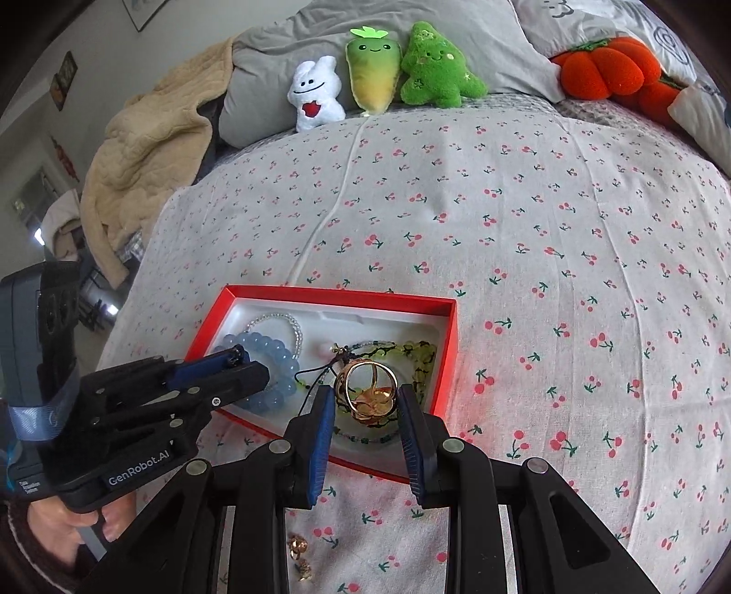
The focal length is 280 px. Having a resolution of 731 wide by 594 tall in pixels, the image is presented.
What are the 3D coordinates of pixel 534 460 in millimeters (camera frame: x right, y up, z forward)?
(48, -40, 64)

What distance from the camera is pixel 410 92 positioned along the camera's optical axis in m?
0.390

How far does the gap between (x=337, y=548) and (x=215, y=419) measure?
14.2 cm

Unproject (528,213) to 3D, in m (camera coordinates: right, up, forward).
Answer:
(0.151, 0.101, 0.219)

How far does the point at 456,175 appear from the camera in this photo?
0.254 metres

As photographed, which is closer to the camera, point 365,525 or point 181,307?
point 365,525

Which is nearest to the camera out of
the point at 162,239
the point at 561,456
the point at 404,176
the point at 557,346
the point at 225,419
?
the point at 561,456

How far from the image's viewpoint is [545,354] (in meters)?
0.155

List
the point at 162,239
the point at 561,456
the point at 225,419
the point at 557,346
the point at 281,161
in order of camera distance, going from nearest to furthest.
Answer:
1. the point at 561,456
2. the point at 557,346
3. the point at 225,419
4. the point at 281,161
5. the point at 162,239

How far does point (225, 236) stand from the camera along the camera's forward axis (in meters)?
0.352

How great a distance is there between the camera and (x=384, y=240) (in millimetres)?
238

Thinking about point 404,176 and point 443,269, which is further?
point 404,176

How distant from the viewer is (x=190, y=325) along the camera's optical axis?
0.276 metres

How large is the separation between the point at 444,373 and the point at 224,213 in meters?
0.440

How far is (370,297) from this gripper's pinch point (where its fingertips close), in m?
0.058

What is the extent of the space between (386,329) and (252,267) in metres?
0.196

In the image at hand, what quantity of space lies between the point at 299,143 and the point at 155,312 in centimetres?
34.2

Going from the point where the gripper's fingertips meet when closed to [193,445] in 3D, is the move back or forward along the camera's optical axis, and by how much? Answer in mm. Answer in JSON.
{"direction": "back", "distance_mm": 34}

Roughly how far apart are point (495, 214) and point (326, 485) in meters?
0.257

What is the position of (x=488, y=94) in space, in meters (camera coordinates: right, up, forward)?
(0.257, 0.480, 0.408)

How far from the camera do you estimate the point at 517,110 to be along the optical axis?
0.274 meters

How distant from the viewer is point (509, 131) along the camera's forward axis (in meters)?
0.251

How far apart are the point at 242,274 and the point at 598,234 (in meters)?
0.369

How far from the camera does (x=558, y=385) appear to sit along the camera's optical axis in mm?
142

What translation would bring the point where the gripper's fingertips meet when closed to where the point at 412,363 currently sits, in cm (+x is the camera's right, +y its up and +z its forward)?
(2.3, 1.4, 1.7)

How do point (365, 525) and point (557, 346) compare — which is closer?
point (365, 525)

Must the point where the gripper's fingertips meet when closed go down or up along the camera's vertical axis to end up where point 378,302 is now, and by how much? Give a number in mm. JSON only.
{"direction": "up", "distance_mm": 47}
